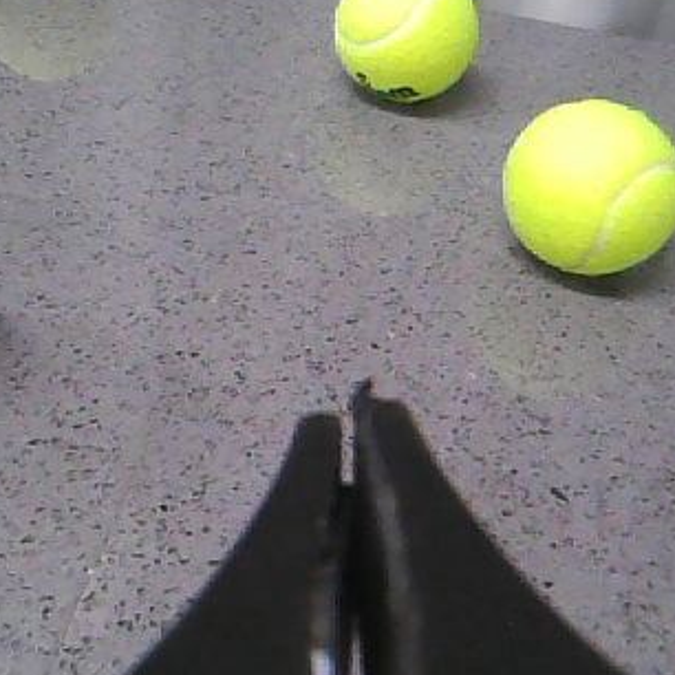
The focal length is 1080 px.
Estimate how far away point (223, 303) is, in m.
0.38
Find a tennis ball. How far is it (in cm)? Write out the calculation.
Position in the image: (594, 181)
Opposite edges: (594, 100), (594, 274)
Apparent size = 274 - 100 = 174 px
Actual size ≈ 6.5 cm
Depth = focal length × actual size / apparent size = 1080 × 6.5 / 174 = 40.3 cm
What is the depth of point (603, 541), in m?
0.32
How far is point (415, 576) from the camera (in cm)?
8.0
